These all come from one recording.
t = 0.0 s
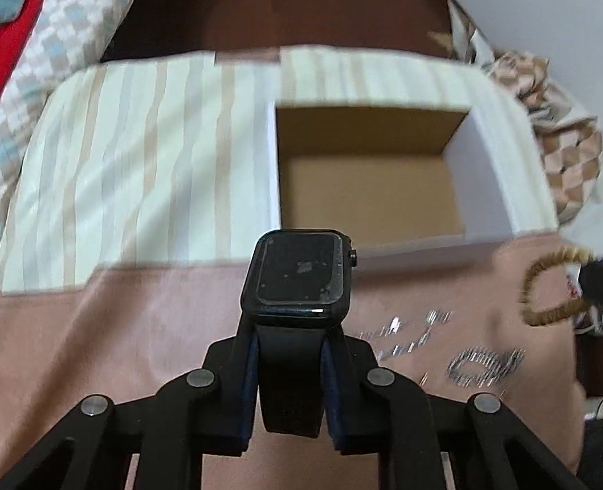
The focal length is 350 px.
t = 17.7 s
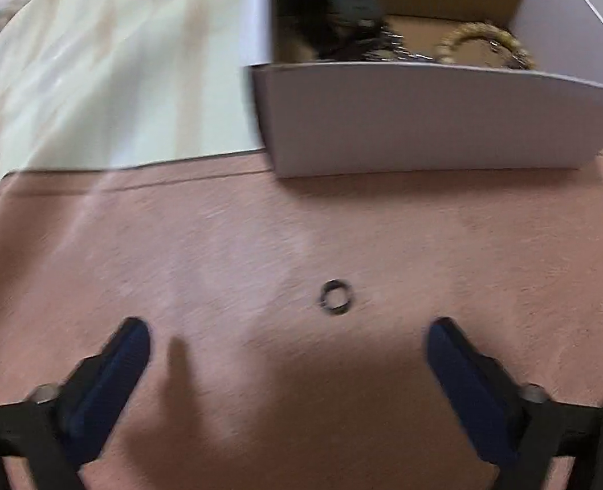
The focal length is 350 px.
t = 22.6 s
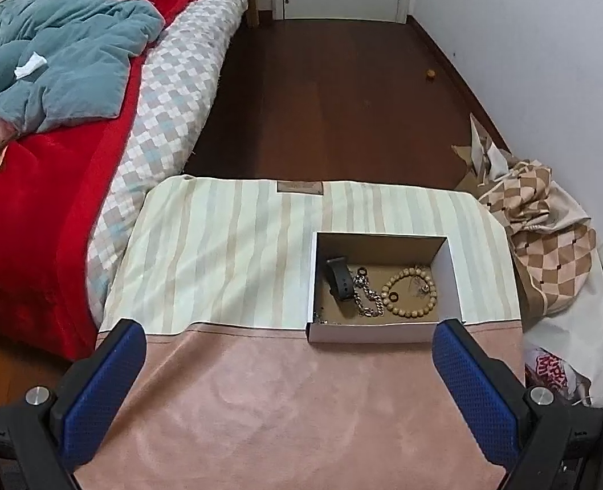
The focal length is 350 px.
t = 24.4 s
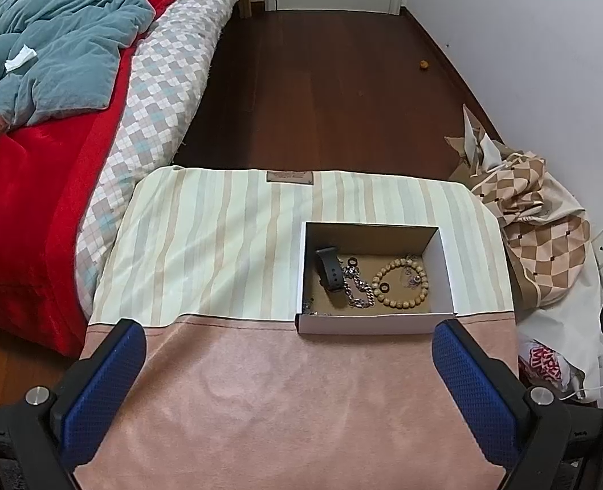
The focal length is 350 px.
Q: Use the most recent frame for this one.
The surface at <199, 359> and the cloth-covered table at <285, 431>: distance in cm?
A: Approximately 13.4 centimetres.
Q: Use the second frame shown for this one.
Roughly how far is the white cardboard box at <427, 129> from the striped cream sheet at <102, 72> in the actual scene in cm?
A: Somewhere around 16.4 centimetres.
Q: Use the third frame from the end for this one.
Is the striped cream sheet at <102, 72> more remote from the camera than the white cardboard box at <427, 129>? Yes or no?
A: yes
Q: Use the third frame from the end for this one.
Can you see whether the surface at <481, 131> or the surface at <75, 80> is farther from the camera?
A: Farther: the surface at <75, 80>
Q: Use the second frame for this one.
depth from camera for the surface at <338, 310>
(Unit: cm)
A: Looks like 13.7 centimetres.
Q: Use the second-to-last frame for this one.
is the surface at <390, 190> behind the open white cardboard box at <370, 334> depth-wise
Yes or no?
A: yes
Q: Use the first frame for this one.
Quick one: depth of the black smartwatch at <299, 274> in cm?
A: Its depth is about 10.7 centimetres.
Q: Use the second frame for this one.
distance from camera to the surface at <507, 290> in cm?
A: Close to 13.8 centimetres.
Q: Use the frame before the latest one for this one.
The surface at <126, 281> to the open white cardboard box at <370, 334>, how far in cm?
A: I get 34.2 centimetres.
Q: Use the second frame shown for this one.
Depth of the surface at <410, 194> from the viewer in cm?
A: It's about 15.0 centimetres away.
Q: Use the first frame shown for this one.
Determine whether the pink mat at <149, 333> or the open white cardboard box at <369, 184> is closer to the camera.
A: Should be the pink mat.
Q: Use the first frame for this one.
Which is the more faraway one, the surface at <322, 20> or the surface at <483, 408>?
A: The surface at <322, 20> is the more distant one.
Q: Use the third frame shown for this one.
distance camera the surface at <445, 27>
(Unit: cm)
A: I'd estimate 153.4 centimetres.
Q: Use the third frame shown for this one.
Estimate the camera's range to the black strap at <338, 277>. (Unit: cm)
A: The black strap at <338, 277> sits about 41.6 centimetres away.
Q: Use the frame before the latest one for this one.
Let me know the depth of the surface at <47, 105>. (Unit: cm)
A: Depth: 56.5 centimetres.
